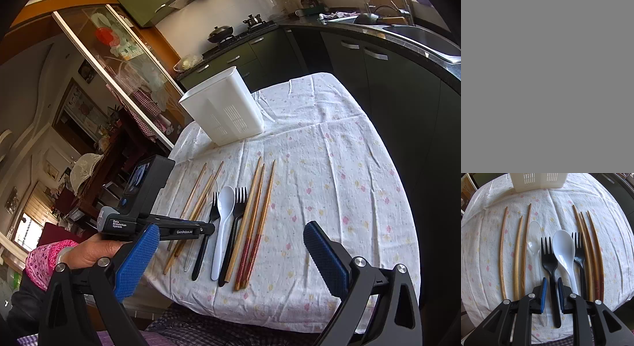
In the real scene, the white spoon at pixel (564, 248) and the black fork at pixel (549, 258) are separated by 1.1 inches, point to point.
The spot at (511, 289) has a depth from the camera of 4.9 inches.
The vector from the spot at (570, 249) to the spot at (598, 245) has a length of 2.6 inches.
